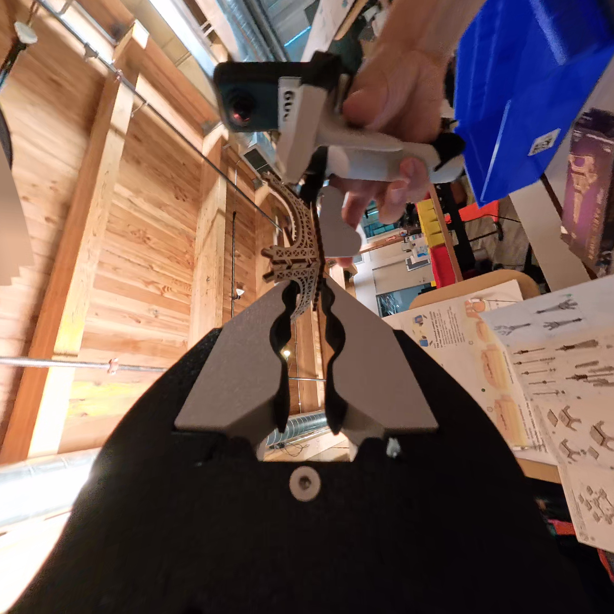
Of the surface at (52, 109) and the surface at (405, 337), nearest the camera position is the surface at (405, 337).
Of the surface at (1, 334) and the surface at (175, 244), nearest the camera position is the surface at (1, 334).
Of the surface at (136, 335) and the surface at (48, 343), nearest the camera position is the surface at (48, 343).
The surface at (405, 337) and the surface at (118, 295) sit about 2.87 metres from each other.
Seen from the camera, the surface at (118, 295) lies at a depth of 2.36 metres.
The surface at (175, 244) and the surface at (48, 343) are 1.71 metres apart.
